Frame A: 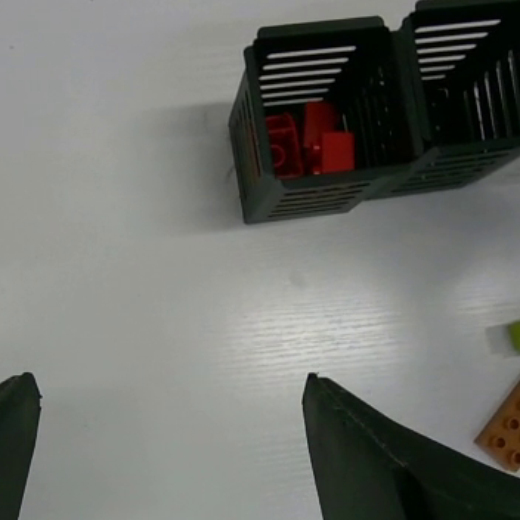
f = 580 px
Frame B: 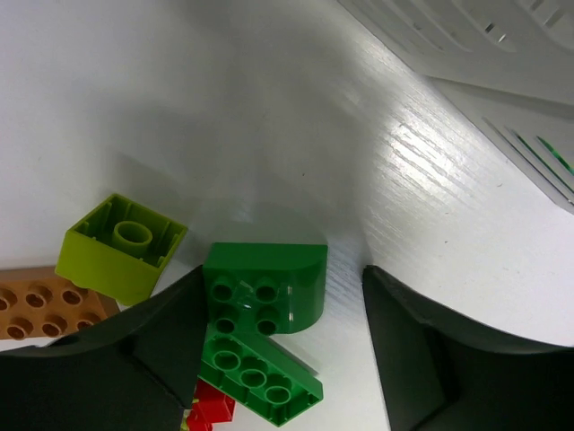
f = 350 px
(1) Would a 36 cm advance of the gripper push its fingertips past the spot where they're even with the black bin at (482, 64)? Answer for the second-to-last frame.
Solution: yes
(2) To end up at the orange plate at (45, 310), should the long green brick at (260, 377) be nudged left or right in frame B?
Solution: left
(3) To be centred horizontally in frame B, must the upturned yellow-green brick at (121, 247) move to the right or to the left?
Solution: right
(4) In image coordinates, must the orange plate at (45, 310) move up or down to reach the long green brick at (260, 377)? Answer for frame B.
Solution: down
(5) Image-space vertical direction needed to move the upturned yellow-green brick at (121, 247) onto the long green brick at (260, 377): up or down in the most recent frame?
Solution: down
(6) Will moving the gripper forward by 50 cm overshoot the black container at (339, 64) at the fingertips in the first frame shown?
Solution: yes
